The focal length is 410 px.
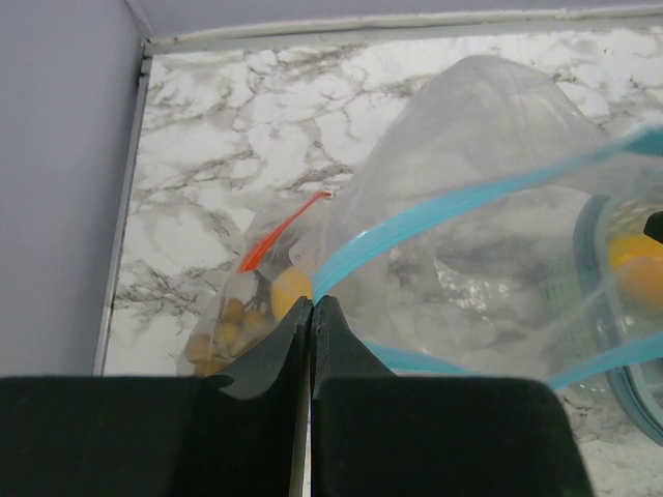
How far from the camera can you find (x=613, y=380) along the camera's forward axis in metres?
0.27

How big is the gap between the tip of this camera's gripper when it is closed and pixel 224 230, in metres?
0.39

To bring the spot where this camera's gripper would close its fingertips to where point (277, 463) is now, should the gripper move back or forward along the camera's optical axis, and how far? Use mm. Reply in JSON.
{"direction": "back", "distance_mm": 89}

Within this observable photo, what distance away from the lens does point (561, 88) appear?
505 mm

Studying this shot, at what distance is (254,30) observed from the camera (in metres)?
0.58

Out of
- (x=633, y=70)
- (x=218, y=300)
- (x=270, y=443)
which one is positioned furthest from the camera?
(x=633, y=70)

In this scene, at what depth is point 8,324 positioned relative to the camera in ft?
1.31

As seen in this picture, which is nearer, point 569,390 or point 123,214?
point 569,390

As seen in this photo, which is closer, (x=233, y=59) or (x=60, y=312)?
(x=60, y=312)

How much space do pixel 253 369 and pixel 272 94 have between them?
0.53 m

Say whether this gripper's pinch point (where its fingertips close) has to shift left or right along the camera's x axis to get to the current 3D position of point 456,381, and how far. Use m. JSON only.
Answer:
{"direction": "right", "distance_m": 0.017}

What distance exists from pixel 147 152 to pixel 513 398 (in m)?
0.60

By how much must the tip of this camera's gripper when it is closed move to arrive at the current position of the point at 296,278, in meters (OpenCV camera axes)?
(-0.028, 0.003, 0.222)

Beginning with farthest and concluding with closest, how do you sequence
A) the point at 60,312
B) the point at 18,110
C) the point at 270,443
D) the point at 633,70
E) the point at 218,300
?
the point at 633,70
the point at 60,312
the point at 18,110
the point at 218,300
the point at 270,443

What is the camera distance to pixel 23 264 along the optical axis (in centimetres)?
41.4

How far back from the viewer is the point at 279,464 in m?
0.06

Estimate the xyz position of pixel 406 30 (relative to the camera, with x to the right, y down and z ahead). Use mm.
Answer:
(98, -308, 556)

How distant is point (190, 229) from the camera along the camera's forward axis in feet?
1.69

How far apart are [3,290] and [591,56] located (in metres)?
0.72

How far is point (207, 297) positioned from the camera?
48.9 cm

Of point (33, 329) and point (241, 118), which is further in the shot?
point (241, 118)

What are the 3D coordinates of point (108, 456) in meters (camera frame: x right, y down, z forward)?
(-0.017, 0.015, 0.029)

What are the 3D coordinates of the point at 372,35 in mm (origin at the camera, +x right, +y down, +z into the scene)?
(52, -303, 560)

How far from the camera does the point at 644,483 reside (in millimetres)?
395

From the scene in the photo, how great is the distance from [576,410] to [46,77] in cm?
66.9

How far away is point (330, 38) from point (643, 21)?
15.93 inches

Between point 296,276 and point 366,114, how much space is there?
0.873ft
